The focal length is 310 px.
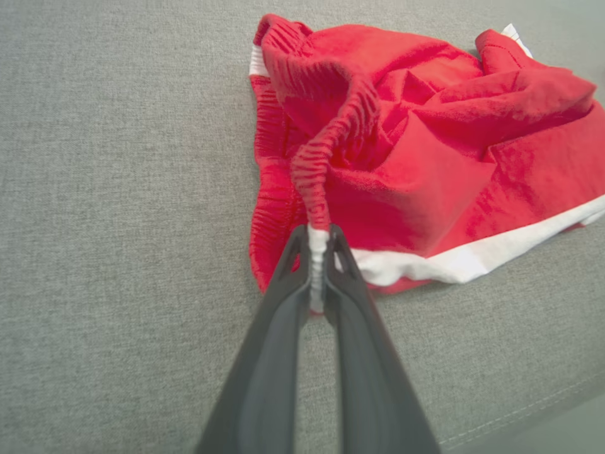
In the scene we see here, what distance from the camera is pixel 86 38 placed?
189 mm

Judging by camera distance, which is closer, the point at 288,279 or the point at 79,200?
the point at 288,279

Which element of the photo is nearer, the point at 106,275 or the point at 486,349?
the point at 106,275

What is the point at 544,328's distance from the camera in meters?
0.190

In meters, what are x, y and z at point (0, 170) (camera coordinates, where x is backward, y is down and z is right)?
(-0.145, -0.028, -0.148)

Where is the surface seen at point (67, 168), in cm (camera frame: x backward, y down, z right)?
(-15.2, -3.0, -11.8)

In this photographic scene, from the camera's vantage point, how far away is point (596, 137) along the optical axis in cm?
17.4

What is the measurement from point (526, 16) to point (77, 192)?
0.521 metres

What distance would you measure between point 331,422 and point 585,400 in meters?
0.175

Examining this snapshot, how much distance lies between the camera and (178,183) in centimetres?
16.2

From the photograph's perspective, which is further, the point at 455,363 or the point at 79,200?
the point at 455,363

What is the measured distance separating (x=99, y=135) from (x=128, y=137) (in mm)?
15

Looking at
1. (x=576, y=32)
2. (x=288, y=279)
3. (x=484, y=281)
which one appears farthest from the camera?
(x=576, y=32)

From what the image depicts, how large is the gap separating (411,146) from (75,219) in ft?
0.516

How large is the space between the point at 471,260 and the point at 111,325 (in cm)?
17.9

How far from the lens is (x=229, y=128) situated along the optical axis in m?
0.182

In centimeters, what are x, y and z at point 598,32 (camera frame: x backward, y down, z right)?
(-43.2, -29.7, 45.3)

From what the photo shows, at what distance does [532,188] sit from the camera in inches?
6.81

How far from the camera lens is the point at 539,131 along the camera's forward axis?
17.5 centimetres

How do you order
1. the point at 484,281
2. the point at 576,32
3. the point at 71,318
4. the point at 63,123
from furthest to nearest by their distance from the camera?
the point at 576,32
the point at 484,281
the point at 63,123
the point at 71,318

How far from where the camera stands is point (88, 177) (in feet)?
0.501

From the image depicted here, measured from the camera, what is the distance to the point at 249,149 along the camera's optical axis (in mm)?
179

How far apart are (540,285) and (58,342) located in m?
0.266
